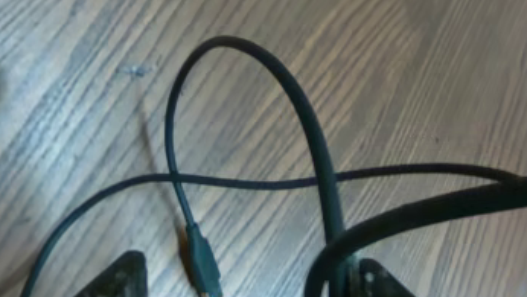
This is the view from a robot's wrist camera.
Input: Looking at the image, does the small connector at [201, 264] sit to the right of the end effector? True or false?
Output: false
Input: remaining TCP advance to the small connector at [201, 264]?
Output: about 13.1cm
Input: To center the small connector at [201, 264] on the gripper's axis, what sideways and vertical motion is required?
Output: left: 2.9cm / down: 12.3cm
